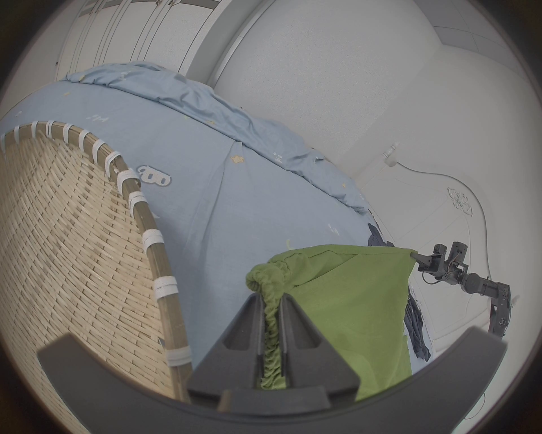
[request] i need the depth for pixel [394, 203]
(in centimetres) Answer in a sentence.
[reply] I'd estimate 86.2 centimetres.
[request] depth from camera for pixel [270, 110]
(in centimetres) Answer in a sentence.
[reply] Its depth is about 118.8 centimetres.
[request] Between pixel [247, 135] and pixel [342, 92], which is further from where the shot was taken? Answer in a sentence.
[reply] Pixel [342, 92] is deeper.
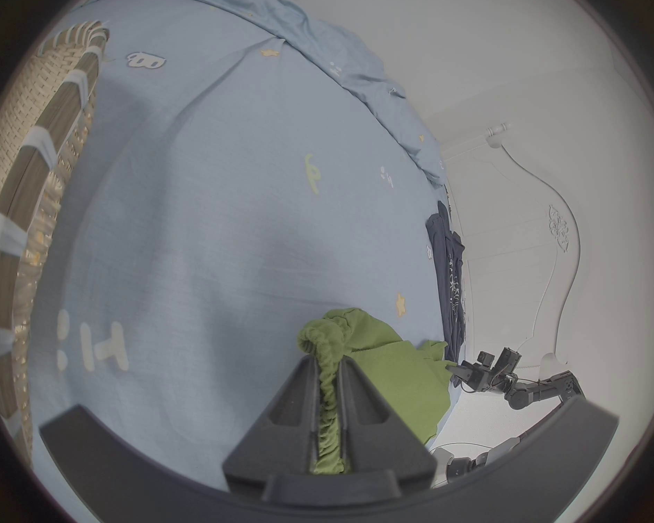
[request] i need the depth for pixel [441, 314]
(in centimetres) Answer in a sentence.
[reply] I'd estimate 42.7 centimetres.
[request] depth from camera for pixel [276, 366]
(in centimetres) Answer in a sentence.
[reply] Its depth is about 12.1 centimetres.
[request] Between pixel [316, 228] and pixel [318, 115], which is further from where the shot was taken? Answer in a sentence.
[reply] Pixel [318, 115] is deeper.
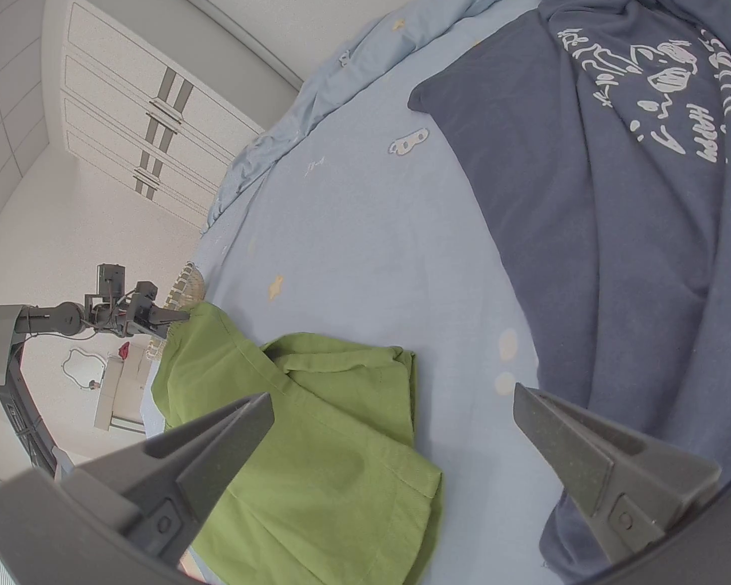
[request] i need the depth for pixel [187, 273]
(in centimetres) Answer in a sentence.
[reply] I'd estimate 54.3 centimetres.
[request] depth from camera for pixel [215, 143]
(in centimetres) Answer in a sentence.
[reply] Its depth is about 130.5 centimetres.
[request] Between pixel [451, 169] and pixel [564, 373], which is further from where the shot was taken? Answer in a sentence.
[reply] Pixel [451, 169] is deeper.
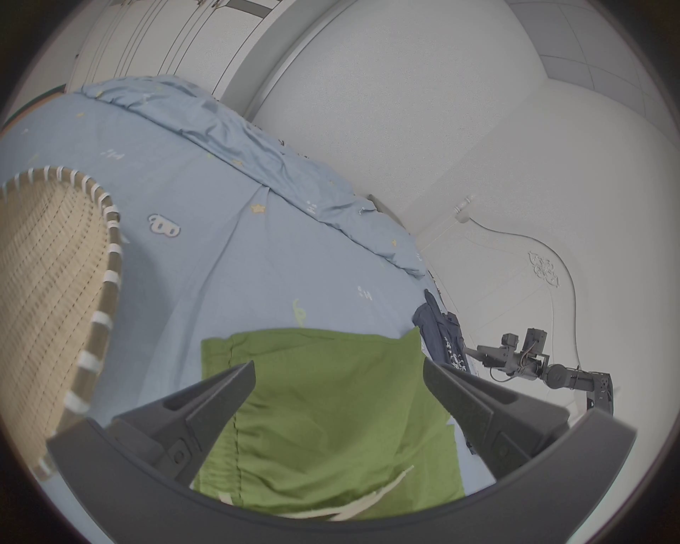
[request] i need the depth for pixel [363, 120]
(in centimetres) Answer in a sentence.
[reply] I'd estimate 113.6 centimetres.
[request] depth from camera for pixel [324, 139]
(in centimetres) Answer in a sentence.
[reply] Its depth is about 121.0 centimetres.
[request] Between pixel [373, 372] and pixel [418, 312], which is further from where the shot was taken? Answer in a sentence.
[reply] Pixel [418, 312] is deeper.
